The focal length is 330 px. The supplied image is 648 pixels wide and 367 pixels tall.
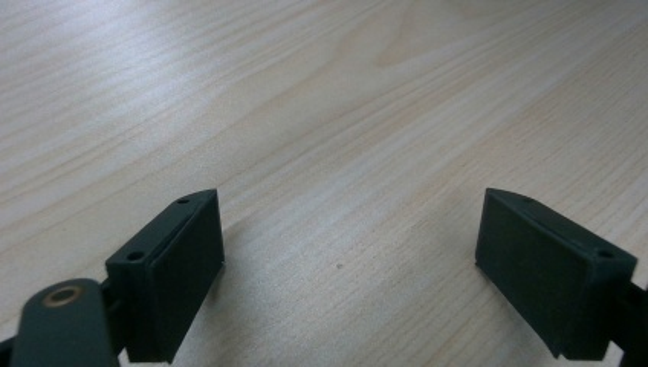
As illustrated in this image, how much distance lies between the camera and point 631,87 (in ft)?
0.463

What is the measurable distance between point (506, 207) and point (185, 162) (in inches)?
4.08

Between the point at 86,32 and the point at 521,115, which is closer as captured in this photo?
the point at 521,115

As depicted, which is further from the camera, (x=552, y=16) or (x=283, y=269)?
(x=552, y=16)

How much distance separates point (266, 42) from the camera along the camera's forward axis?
0.501 ft

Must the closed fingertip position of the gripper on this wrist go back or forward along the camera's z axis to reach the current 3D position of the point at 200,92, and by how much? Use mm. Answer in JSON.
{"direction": "forward", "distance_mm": 24}

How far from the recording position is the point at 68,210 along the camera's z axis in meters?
0.111

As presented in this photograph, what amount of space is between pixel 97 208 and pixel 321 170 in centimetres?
7.7

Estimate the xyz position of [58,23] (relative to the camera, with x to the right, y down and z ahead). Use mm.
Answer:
(-127, -77, 158)

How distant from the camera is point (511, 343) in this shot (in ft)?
0.303

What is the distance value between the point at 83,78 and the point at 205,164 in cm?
7.4

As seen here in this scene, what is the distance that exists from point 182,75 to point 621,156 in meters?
0.177

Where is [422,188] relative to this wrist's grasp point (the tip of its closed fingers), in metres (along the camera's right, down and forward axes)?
(0.025, -0.006, 0.003)

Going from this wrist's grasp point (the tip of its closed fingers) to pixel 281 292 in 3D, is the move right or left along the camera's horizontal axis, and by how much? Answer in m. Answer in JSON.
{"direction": "left", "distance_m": 0.022}

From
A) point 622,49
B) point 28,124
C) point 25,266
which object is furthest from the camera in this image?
point 622,49

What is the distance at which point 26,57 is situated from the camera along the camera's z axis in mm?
146

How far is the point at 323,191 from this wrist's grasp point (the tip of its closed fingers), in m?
0.011

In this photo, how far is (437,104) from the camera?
0.444 feet

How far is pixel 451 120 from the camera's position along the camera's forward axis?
131mm

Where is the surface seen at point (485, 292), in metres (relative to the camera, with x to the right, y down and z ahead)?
(0.048, 0.033, 0.099)

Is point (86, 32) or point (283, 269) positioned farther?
point (86, 32)

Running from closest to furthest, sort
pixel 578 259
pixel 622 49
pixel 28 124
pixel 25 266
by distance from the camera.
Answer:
pixel 578 259
pixel 25 266
pixel 28 124
pixel 622 49

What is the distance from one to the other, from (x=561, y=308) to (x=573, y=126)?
0.314 feet

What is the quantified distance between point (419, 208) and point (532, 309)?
46 millimetres

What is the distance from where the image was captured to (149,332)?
6.3cm

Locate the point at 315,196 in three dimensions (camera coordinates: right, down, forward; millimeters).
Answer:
(-3, 4, 114)

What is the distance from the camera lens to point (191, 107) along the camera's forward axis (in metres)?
0.133
